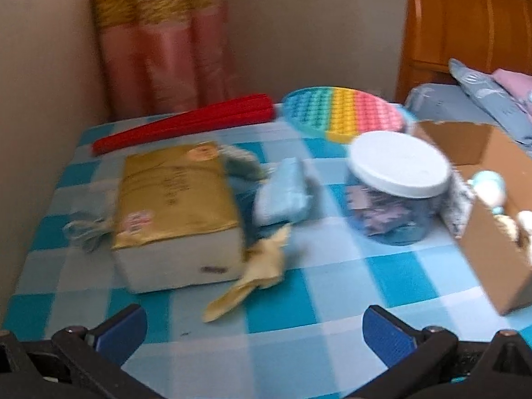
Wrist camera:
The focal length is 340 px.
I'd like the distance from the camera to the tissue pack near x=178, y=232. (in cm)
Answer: Depth: 23.5 cm.
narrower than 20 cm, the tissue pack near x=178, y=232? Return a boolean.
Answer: True
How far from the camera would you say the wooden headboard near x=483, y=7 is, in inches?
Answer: 34.0 in from the camera.
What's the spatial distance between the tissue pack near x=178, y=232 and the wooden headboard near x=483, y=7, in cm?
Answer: I get 138.4 cm.
